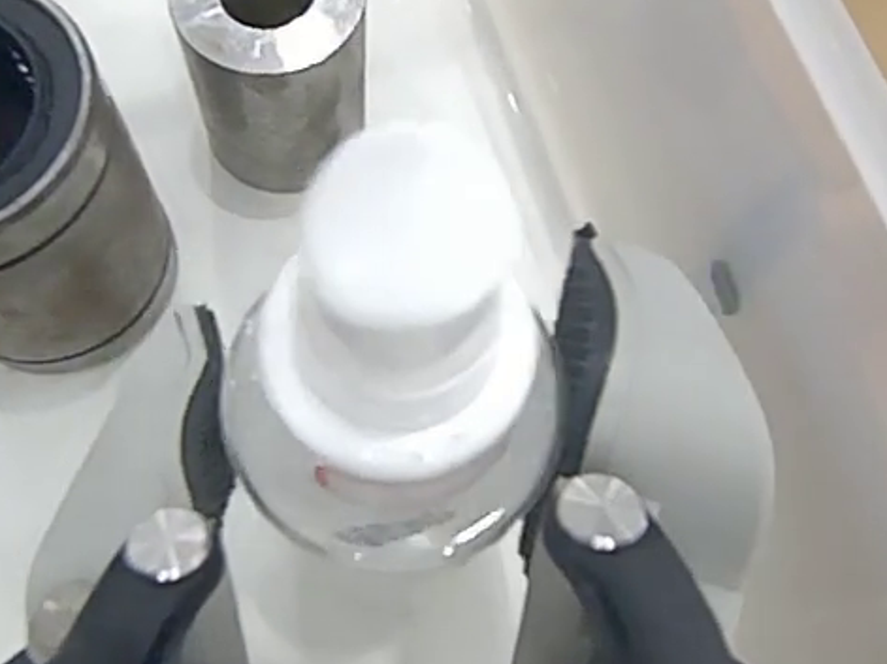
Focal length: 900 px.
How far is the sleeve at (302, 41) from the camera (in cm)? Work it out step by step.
Real span ≈ 3.4 cm
Edges: (191, 75), (364, 23)
Span in pixels = √((364 - 191)² + (75 - 23)²) = 181 px
Distance = focal length × real span / span in pixels = 900 × 3.4 / 181 = 16.9 cm
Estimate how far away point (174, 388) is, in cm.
10.9
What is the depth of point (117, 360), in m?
0.200
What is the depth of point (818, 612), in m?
0.150
